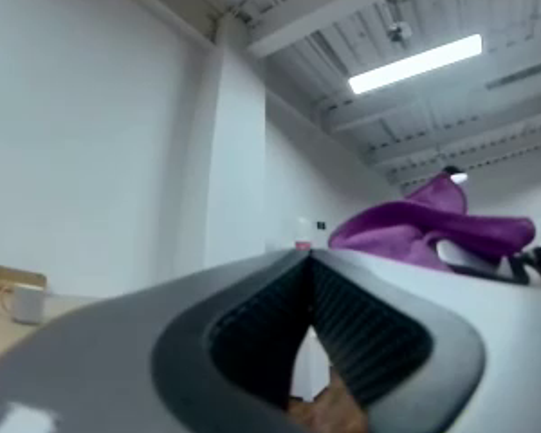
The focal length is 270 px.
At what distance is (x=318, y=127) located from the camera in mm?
3115

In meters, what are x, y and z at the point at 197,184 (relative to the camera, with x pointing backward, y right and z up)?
(-1.589, -0.431, 0.172)

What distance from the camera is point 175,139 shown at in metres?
1.63

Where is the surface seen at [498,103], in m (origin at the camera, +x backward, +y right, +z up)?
(-2.887, 3.307, 1.364)

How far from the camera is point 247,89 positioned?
6.132 feet

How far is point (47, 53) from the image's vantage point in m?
0.96

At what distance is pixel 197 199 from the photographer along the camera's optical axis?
5.153 feet

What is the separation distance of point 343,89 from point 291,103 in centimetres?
75.2

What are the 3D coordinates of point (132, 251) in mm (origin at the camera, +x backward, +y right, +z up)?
(-1397, -707, -211)

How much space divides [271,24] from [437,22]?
1578 mm

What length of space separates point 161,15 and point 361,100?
258.1 cm

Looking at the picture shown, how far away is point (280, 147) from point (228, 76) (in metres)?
0.98

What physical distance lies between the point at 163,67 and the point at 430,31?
7.874 feet

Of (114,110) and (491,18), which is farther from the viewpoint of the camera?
(491,18)

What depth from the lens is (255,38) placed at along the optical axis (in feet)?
5.92

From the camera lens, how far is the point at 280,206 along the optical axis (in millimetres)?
2453

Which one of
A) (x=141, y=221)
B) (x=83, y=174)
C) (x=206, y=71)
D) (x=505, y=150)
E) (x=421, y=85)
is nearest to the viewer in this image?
(x=83, y=174)

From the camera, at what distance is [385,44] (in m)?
2.09

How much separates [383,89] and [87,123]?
3133 mm

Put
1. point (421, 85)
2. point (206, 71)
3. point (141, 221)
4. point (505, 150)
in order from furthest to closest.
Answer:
point (505, 150) → point (421, 85) → point (206, 71) → point (141, 221)

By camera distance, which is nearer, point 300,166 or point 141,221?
point 141,221

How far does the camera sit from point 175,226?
1.62 metres

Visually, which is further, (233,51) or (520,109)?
(520,109)
